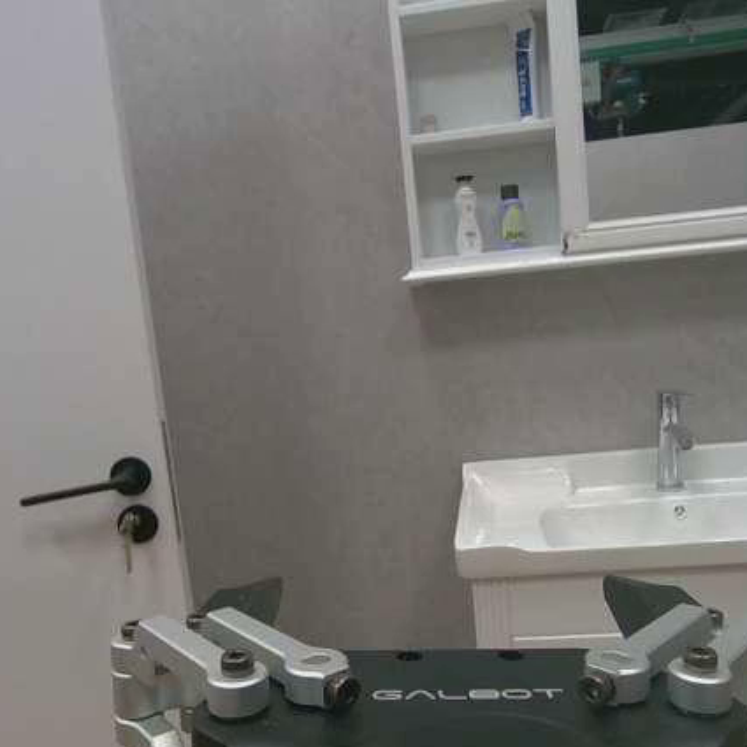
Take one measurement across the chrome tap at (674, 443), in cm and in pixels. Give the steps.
True span ≈ 18.8 cm
Edge pixels: (674, 489), (676, 391)
Span in the image = √((676 − 674)² + (489 − 391)²) = 98 px
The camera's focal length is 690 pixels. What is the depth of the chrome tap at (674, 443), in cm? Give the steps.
Distance = focal length × true span / span in the image = 690 × 18.8 / 98 = 132.4 cm
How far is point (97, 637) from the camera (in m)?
0.897
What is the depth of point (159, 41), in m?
1.344
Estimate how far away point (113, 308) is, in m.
0.861
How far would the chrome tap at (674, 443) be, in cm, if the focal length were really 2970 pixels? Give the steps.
Distance = focal length × true span / span in the image = 2970 × 18.8 / 98 = 569.8 cm
